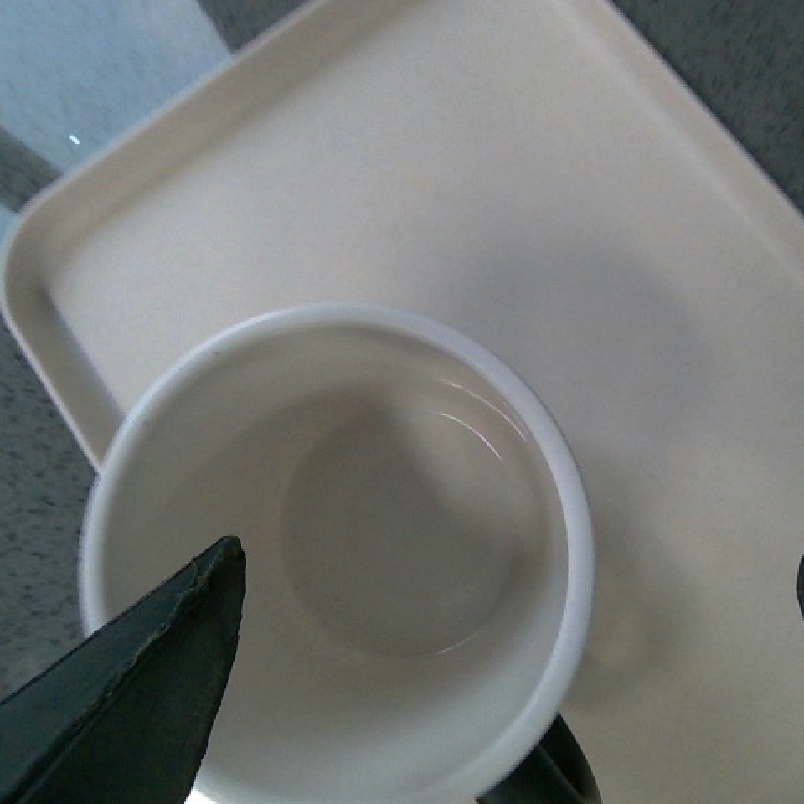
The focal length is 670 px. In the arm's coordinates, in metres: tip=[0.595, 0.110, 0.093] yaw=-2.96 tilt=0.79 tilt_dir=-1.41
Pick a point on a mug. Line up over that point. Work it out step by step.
Mug: pixel (394, 481)
Going straight down, the gripper lands at: (479, 574)
Offset right in the picture ≈ -0.027 m
Offset up in the picture ≈ 0.029 m
Picture right, in the arm's axes = (cos(yaw), sin(yaw)) = (cos(-2.96), sin(-2.96)) = (-0.984, -0.181)
Picture up, in the arm's axes = (-sin(yaw), cos(yaw)) = (0.181, -0.984)
Move = offset right · picture right + offset up · picture up = -0.027 · (-0.984, -0.181) + 0.029 · (0.181, -0.984) = (0.032, -0.024) m
Goal = tip + move = (0.595, 0.110) + (0.032, -0.024) = (0.627, 0.086) m
Length of the move = √(0.032² + (-0.024)²) = 0.040 m
Lined up before moving (within 0.02 m)? 0.040 ≥ 0.02, so no
